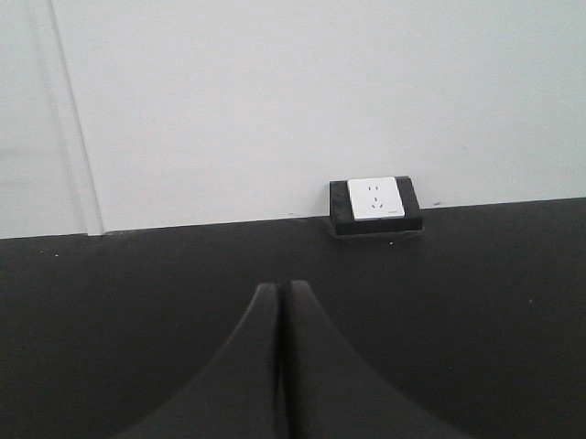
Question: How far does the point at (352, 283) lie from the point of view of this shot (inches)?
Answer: roughly 24.3in

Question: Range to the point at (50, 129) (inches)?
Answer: roughly 29.9in

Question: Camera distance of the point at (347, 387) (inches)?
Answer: roughly 2.7in

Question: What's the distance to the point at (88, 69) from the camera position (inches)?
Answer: roughly 28.7in

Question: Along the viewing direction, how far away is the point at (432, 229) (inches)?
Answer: roughly 29.8in

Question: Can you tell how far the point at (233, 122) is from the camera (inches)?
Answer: roughly 30.3in

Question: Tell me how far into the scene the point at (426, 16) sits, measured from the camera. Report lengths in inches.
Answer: roughly 28.2in

